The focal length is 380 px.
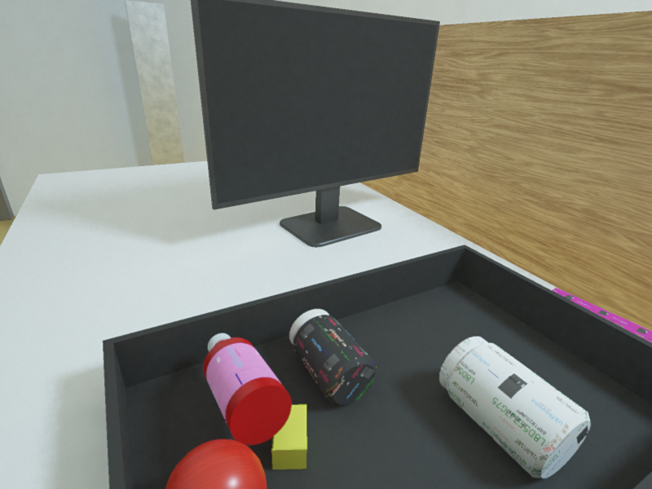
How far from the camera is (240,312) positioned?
512mm

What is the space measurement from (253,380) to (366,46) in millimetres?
729

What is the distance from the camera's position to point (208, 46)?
63.1 centimetres

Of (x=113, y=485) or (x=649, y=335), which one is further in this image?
(x=649, y=335)

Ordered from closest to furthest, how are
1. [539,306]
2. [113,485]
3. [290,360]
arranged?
1. [113,485]
2. [290,360]
3. [539,306]

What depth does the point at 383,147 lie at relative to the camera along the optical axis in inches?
37.42

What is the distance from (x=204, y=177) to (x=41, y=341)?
2.725 ft

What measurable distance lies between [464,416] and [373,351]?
145mm

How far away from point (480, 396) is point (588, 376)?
22.5cm

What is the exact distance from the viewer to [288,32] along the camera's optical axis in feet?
2.30

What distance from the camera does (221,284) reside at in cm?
69.9

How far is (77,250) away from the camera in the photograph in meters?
0.79

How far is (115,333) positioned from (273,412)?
33.9 cm

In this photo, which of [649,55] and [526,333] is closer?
[526,333]

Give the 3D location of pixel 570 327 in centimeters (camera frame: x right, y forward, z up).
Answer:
(35.8, 55.3, -12.1)

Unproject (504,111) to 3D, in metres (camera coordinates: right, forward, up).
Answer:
(0.456, 0.966, 0.340)

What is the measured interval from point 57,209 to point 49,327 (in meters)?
0.55

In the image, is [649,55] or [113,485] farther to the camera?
[649,55]

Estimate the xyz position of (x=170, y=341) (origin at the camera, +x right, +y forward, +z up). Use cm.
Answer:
(-19.6, 47.7, -12.2)

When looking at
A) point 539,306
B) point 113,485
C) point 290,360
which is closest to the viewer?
point 113,485

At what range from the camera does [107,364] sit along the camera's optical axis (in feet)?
1.35

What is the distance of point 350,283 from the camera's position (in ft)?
1.94

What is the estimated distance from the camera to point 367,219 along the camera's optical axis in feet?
3.21
